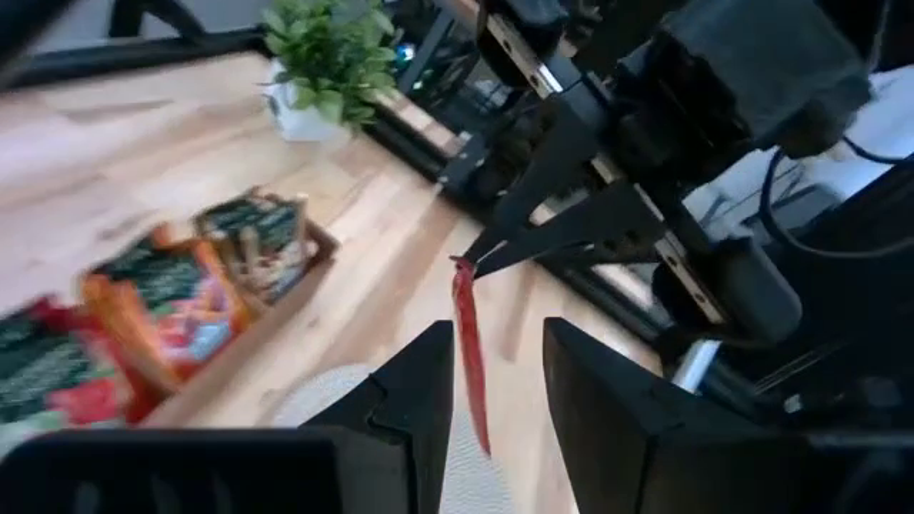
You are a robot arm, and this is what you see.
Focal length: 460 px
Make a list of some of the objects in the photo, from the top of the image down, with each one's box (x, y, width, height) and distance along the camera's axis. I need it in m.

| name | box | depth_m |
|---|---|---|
| green potted plant | [264, 0, 132, 141] | 0.480 |
| colorful snack packet | [200, 190, 110, 114] | 0.305 |
| wooden tray | [140, 220, 198, 207] | 0.245 |
| colorful snack packet | [83, 238, 167, 156] | 0.262 |
| colorful snack packet | [0, 297, 131, 158] | 0.216 |
| round white placemat | [271, 364, 243, 150] | 0.361 |

